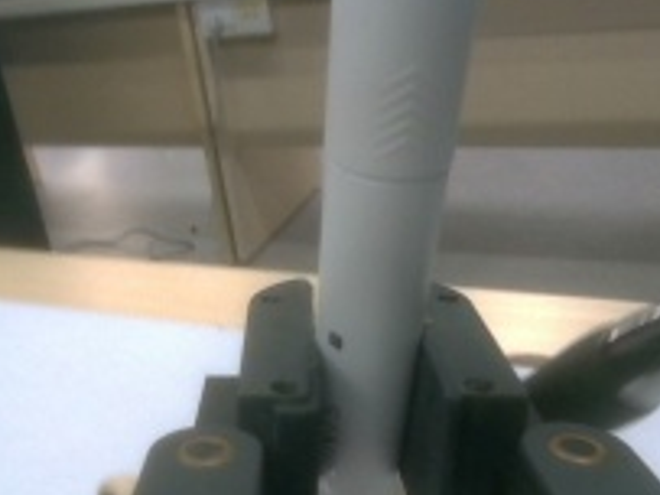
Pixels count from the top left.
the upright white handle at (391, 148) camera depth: 0.073 metres.
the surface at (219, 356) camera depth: 0.341 metres.
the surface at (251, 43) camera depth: 1.593 metres.
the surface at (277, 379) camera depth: 0.079 metres.
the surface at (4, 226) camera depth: 1.357 metres.
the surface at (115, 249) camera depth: 2.082 metres.
